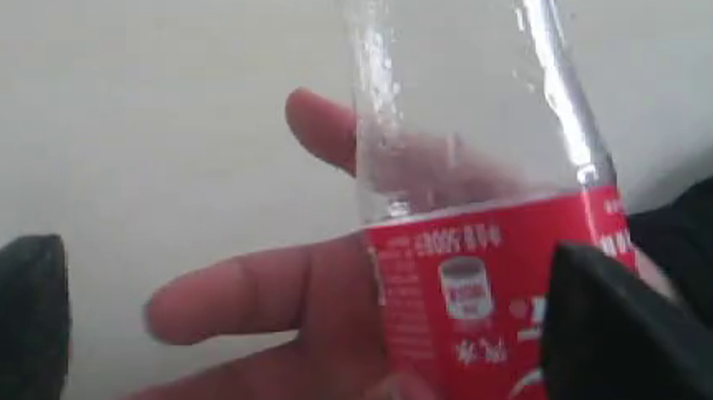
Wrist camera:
How far forward along the gripper's axis does the bottle sit relative to the gripper's fingertips? [centimetres] Leave out the unit.
4.4
Horizontally speaking, is the bottle right of the tool tip?
yes
